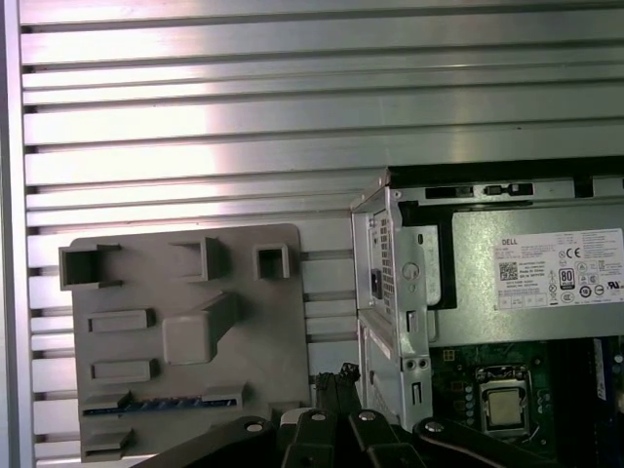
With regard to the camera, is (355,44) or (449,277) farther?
(355,44)

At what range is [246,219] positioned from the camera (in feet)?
1.236

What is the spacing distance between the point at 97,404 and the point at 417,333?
0.971 ft

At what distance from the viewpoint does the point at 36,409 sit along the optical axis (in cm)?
36.6

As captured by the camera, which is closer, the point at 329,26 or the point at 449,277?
the point at 449,277

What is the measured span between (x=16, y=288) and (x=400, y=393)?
37.3 cm

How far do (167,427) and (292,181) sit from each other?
263 mm

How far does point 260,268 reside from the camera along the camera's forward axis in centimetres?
34.9

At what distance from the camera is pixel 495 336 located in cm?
21.9

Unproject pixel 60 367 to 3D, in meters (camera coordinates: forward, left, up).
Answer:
(0.368, 0.241, -0.123)

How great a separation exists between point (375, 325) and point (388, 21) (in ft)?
0.979

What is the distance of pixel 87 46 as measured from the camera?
38.0 centimetres

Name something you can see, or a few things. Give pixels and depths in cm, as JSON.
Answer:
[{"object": "slim blue circuit-board stick", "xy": [160, 404], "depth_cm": 35.1}, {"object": "gray plastic holder tray", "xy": [264, 322], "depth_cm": 36.8}]

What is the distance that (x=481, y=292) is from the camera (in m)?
0.219

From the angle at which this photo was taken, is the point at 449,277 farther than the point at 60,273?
No

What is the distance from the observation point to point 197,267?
1.204 feet

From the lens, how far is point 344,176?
37.9 centimetres

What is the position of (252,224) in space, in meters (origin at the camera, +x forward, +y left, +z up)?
(0.376, 0.057, 0.014)
